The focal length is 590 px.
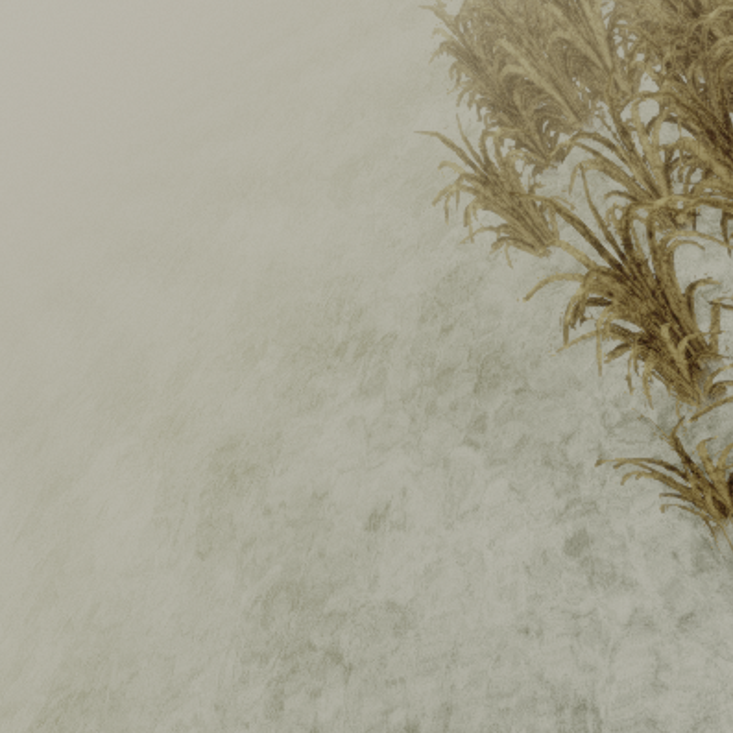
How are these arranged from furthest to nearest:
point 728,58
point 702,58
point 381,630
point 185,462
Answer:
1. point 185,462
2. point 381,630
3. point 702,58
4. point 728,58

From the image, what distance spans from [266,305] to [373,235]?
2.25 meters

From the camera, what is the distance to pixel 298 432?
702cm

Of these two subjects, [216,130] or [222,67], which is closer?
[216,130]

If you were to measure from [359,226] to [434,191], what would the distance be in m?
1.45

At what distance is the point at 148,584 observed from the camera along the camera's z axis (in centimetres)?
753

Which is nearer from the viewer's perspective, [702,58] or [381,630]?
[702,58]

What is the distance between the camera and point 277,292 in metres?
9.40

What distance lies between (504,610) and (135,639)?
15.4ft

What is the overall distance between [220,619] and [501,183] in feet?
16.3

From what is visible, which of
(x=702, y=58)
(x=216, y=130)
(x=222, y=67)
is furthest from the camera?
(x=222, y=67)

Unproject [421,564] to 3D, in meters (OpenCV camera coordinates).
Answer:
(0.43, 1.50, 4.94)

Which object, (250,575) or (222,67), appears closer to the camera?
(250,575)

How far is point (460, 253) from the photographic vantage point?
6632 mm

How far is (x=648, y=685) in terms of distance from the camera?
11.5 feet

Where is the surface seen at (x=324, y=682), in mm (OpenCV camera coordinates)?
(-332, 2398, 5051)

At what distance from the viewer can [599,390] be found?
4572 mm

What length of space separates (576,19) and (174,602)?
7.29 metres

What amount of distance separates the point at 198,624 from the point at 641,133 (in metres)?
6.10

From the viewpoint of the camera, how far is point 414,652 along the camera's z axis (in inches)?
182

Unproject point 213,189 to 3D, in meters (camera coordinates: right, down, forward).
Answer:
(-4.23, -4.94, 15.70)

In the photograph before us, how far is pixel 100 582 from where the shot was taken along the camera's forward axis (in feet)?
27.4

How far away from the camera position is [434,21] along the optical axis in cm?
1122
